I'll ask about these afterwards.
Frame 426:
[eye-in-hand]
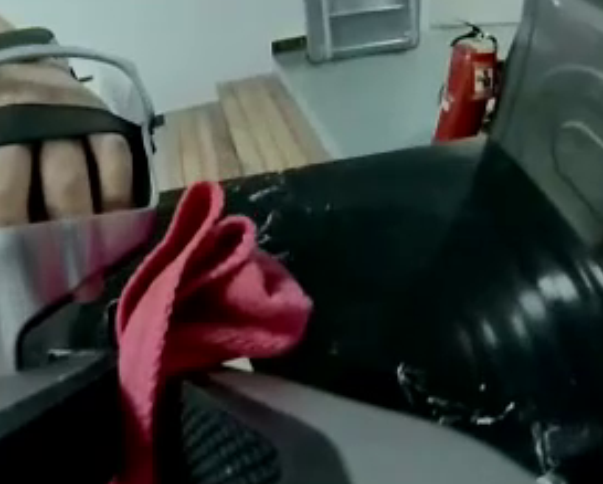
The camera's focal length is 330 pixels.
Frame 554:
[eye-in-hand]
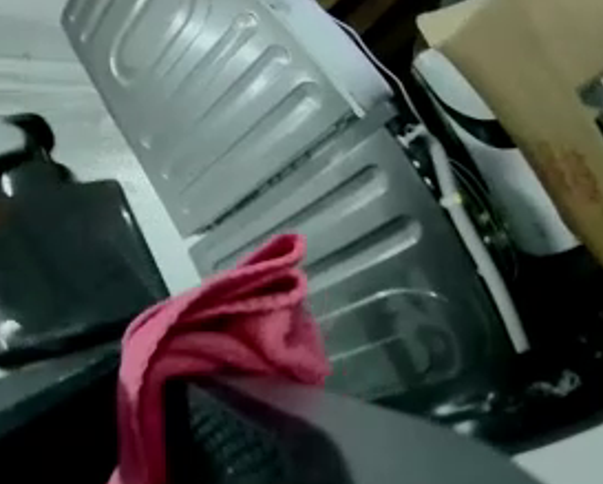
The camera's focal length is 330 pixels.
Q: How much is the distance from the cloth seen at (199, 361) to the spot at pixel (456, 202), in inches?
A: 21.5
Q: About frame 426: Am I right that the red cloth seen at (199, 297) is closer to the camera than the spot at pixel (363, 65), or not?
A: yes
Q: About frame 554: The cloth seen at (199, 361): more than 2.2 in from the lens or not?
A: yes
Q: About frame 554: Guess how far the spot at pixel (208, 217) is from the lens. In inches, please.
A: 27.8
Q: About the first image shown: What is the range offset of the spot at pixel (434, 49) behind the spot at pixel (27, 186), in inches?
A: 66.2
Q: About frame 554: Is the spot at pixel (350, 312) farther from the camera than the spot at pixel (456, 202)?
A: yes
